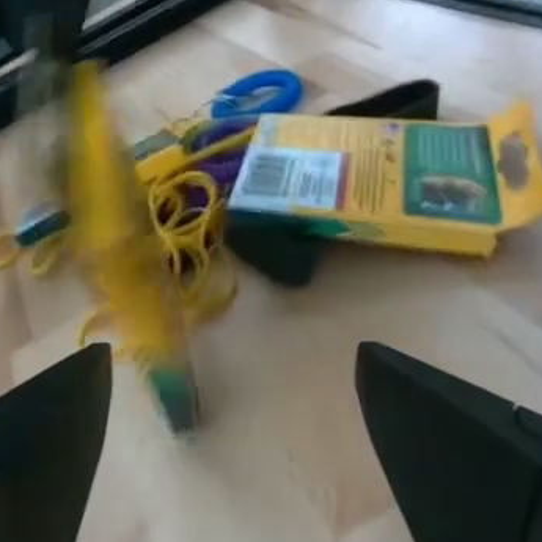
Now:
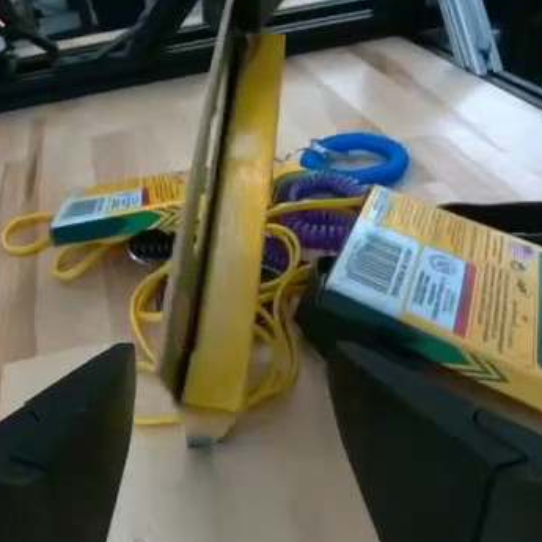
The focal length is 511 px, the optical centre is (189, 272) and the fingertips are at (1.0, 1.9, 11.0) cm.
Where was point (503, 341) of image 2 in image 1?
[375, 204]
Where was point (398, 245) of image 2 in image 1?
[284, 157]
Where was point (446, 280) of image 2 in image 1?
[326, 172]
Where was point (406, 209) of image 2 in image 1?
[289, 126]
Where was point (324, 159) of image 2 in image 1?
[230, 105]
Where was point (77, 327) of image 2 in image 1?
[62, 307]
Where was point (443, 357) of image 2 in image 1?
[332, 231]
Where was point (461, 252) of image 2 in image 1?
[337, 146]
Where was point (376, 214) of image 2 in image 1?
[264, 138]
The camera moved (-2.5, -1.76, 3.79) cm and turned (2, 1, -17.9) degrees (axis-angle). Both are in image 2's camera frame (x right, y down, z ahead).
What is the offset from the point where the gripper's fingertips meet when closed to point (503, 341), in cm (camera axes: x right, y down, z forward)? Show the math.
Same point in image 1: (375, 204)
Lens distortion: small
Corrected for the turn = (375, 204) rotated by (-2, -1, 17.9) degrees = (374, 281)
Disparity in x = 374 − 503 = -129 px
Pixels from centre = 374 − 189 = 185 px
Depth = (focal length × move right − pixels from centre × move ahead) / disparity = (511 × (-2.5) − 185 × 3.79) / (-129) = (-1277.5 − 701.15) / (-129) = -1978.65 / (-129) = 15.3 cm
Right of the camera = (x − centre x) × depth / focal length = (503 − 189) × 15.3 / 511 = 9.4 cm
Down from the camera = (y − centre y) × depth / focal length = (341 − 272) × 15.3 / 511 = 2.1 cm
From the fingertips = (right, down, depth) − fingertips = (9.4, 2.1, 15.3) − (1.0, 1.9, 11.0) = (8.4, 0.2, 4.3) cm
Between the fingers? no
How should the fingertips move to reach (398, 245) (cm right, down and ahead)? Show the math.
Same point in image 1: (284, 157)
Lens distortion: small
Corrected for the turn = (284, 157) rotated by (-2, -1, 17.9) degrees = (302, 209)
Disparity in x = 302 − 398 = -96 px
Pixels from centre = 302 − 189 = 113 px
Depth = (focal length × move right − pixels from centre × move ahead) / disparity = (511 × (-2.5) − 113 × 3.79) / (-96) = (-1277.5 − 428.27) / (-96) = -1705.77 / (-96) = 17.8 cm
Right of the camera = (x − centre x) × depth / focal length = (398 − 189) × 17.8 / 511 = 7.3 cm
Down from the camera = (y − centre y) × depth / focal length = (245 − 272) × 17.8 / 511 = -0.9 cm
From the fingertips = (right, down, depth) − fingertips = (7.3, -0.9, 17.8) − (1.0, 1.9, 11.0) = (6.3, -2.8, 6.8) cm
Between the fingers? no
